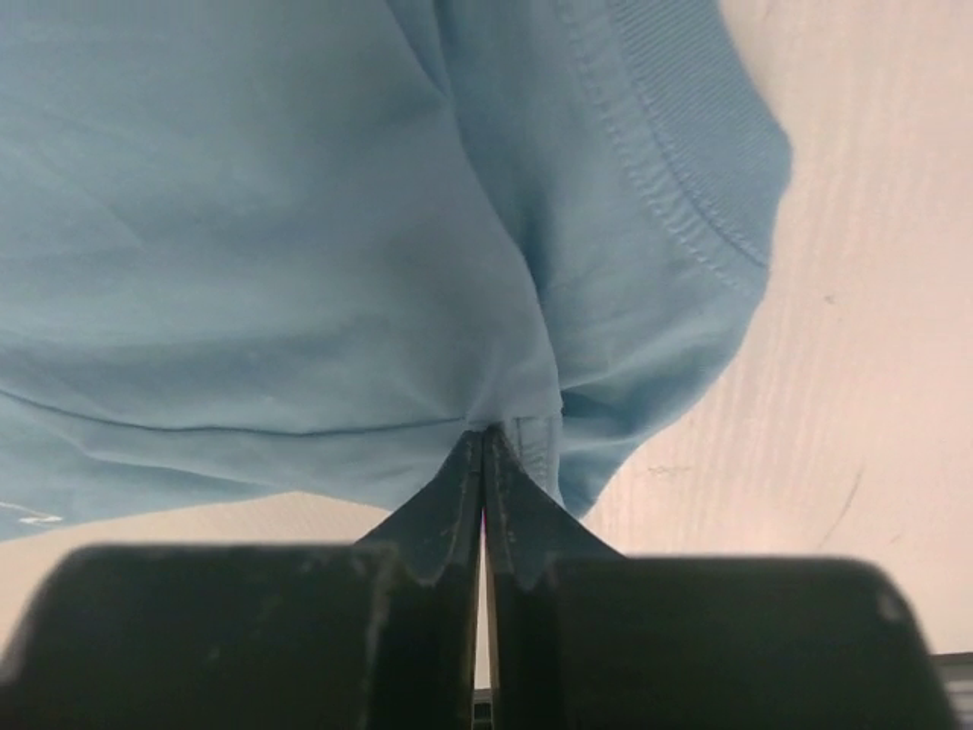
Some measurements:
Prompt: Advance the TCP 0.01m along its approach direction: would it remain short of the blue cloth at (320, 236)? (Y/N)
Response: Y.

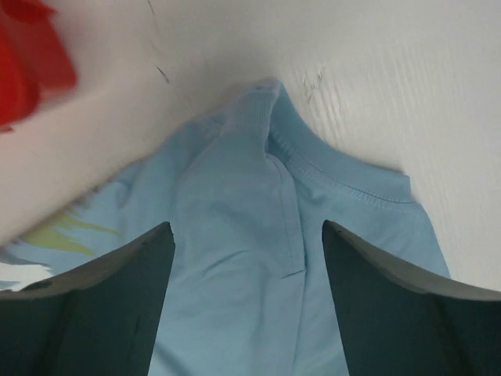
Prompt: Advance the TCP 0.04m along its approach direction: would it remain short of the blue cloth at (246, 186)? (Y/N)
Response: Y.

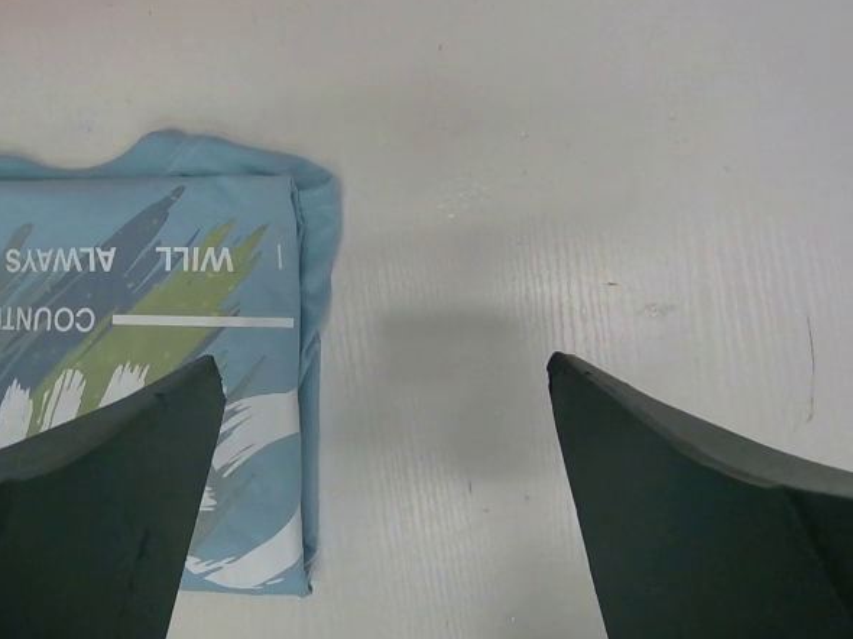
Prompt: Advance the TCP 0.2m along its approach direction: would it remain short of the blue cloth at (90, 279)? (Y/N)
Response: N.

